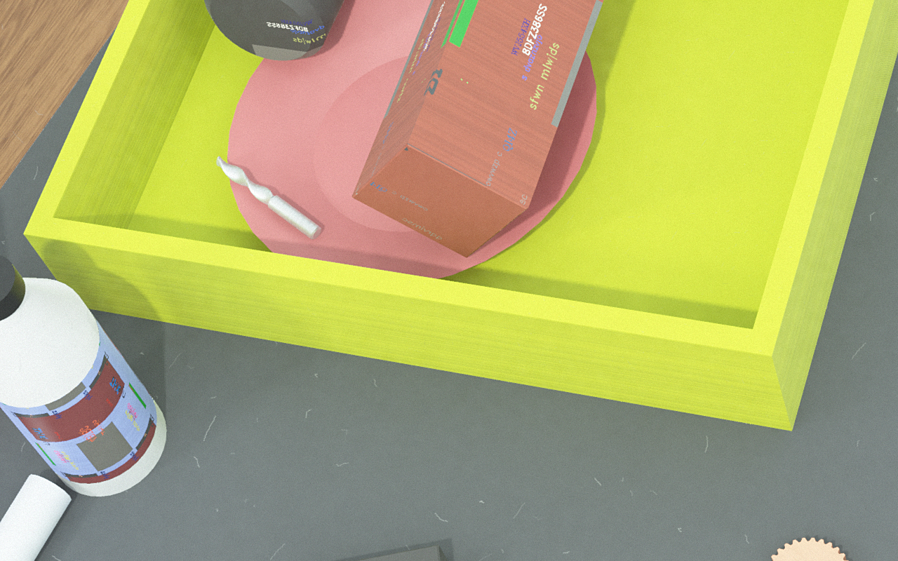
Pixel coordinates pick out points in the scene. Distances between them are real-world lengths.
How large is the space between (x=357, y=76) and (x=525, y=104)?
0.172 m

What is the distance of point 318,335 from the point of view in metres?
1.272

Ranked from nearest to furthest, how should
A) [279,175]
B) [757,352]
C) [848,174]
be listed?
[757,352] < [848,174] < [279,175]

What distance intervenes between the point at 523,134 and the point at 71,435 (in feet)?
0.880

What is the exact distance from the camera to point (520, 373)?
1235 millimetres

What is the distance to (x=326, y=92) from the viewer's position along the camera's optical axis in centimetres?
136.1

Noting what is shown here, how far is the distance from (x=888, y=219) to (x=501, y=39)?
0.216m

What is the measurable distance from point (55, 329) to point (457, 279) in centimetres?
22.3

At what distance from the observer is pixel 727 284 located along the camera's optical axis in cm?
124.3

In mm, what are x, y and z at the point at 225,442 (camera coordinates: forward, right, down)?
(1270, -115, 84)

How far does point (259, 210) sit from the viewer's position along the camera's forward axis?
1.316 meters

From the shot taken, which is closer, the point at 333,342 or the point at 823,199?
the point at 823,199

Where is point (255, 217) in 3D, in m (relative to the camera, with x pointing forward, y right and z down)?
(1.312, -0.103, -0.033)

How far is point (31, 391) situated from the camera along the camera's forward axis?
117.8cm

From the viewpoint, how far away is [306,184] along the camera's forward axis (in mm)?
1332

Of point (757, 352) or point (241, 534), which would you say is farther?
point (241, 534)

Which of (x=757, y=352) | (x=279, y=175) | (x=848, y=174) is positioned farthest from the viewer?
(x=279, y=175)

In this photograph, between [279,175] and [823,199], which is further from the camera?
[279,175]

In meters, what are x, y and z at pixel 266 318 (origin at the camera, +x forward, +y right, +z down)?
(1.273, -0.094, 0.019)

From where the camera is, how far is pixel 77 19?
2.377 m

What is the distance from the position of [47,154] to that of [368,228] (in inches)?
8.29

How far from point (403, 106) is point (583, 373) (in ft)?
0.530

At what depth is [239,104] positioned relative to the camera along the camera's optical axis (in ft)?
4.439
